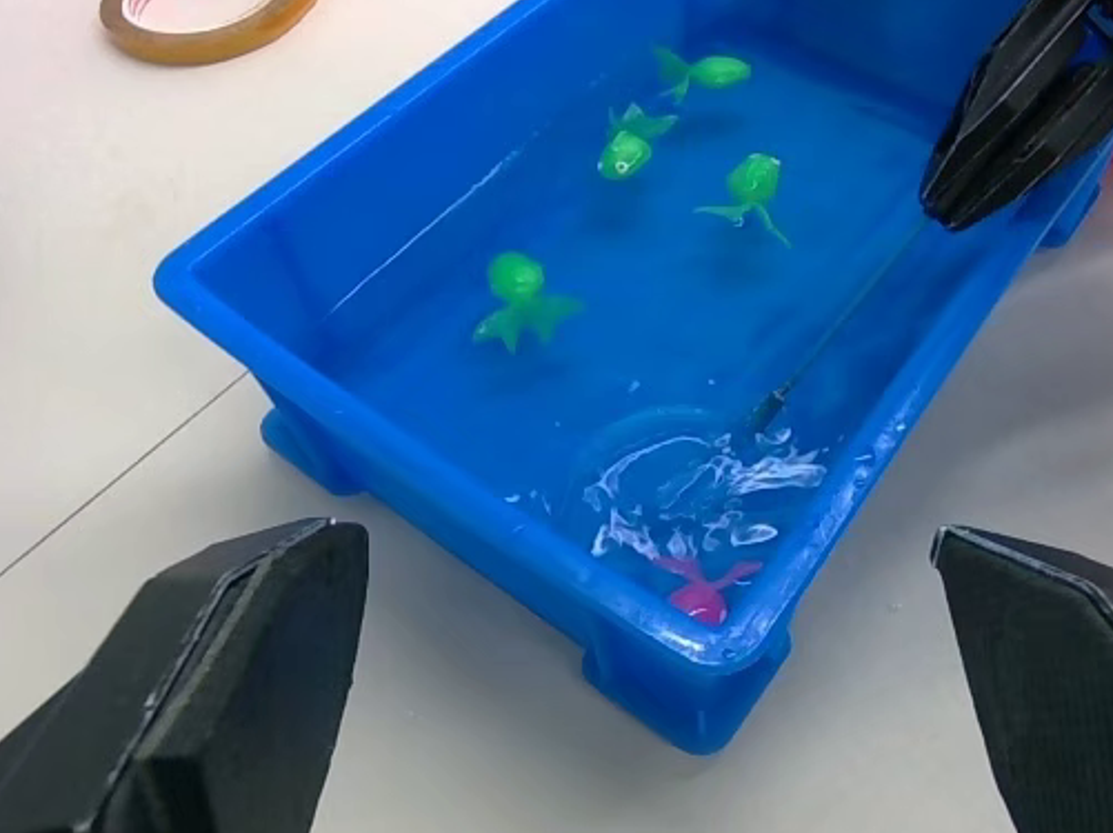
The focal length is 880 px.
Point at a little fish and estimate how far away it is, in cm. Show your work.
Location: (716, 74)
Edges: (659, 74), (734, 84)
Apparent span = sqrt((734 - 659)^2 + (84 - 74)^2) = 76 px
True span: about 2.9 cm
Depth = focal length * true span / apparent span = 880 * 2.9 / 76 = 33.6 cm
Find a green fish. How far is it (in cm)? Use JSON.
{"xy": [751, 181], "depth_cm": 29.9}
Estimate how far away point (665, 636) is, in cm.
17.1
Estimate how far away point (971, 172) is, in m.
0.23
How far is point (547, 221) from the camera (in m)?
0.30
